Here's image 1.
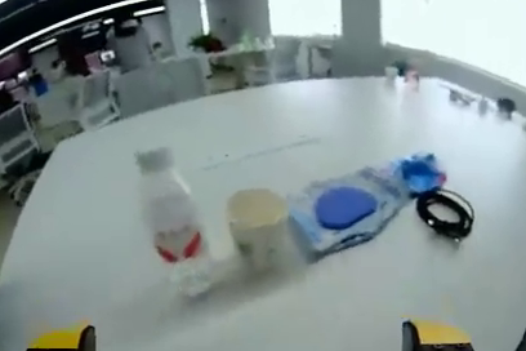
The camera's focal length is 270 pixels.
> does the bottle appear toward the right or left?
left
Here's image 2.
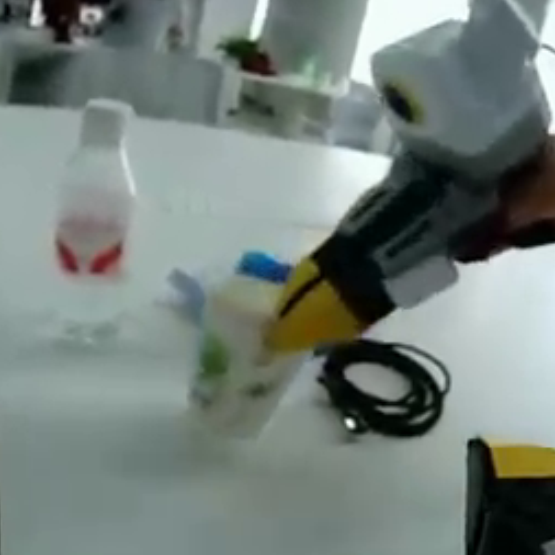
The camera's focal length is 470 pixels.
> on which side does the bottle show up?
left
